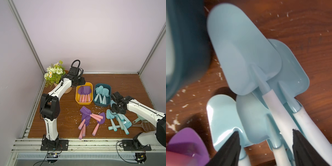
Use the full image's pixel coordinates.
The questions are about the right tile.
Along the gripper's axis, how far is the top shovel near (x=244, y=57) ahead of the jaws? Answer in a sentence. The top shovel near (x=244, y=57) is 68 mm ahead.
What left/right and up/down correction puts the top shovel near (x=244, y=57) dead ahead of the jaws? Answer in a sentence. Go 28 mm to the left and 60 mm up.
